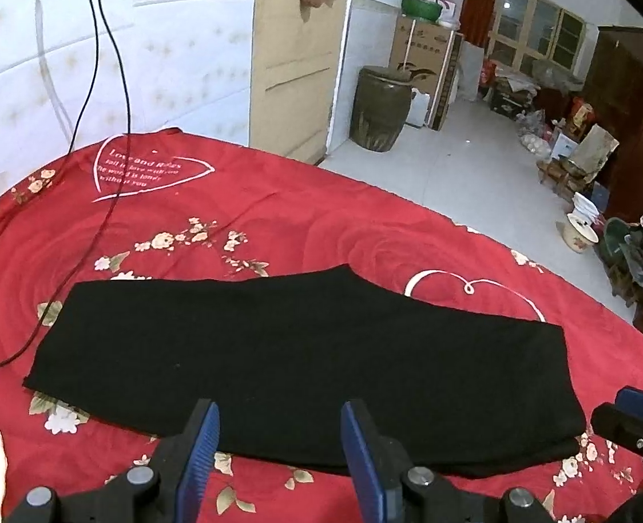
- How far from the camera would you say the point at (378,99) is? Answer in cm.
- Around 185.5 cm.
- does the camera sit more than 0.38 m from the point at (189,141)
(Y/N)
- Y.
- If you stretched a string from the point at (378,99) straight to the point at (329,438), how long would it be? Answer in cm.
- About 194.5 cm.
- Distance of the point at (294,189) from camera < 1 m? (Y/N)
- Y.
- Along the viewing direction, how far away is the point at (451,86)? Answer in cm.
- 254.8 cm.
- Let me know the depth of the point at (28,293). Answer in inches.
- I'd say 12.6 in.
